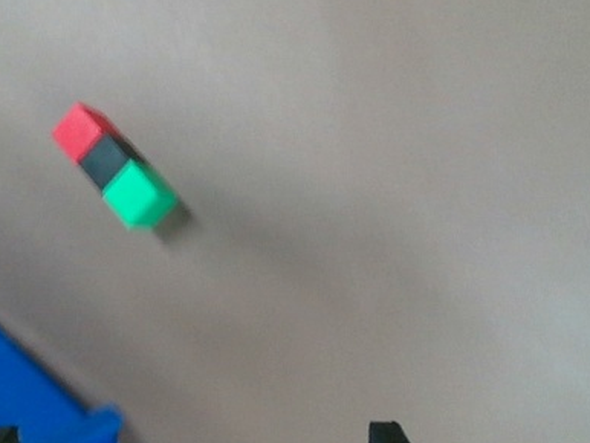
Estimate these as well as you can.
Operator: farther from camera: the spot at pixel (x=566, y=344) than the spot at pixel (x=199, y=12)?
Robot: No.
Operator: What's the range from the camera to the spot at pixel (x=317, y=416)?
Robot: About 42.3 centimeters.
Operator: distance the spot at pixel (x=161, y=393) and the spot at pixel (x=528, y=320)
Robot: About 26.8 centimeters.
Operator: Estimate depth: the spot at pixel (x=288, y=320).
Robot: About 43.2 centimeters.
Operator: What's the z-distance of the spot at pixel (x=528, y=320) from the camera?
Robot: About 39.5 centimeters.
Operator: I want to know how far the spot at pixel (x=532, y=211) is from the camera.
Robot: About 39.9 centimeters.
